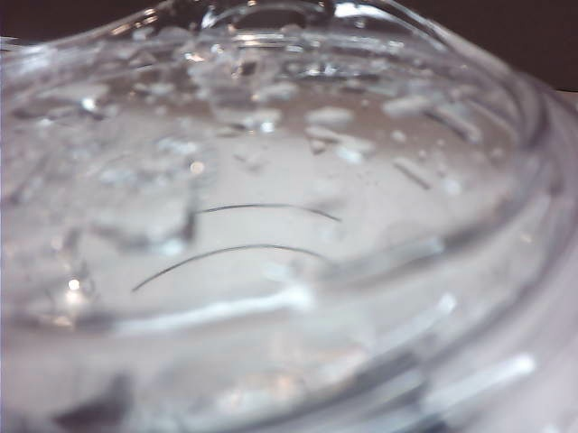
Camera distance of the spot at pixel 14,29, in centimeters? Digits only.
51.5

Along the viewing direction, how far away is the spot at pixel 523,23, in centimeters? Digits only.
29.9

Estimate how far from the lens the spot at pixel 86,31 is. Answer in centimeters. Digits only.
46.9

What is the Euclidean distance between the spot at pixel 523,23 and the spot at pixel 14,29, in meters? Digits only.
0.570

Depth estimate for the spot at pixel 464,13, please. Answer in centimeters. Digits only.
31.1

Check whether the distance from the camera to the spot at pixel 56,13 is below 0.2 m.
No

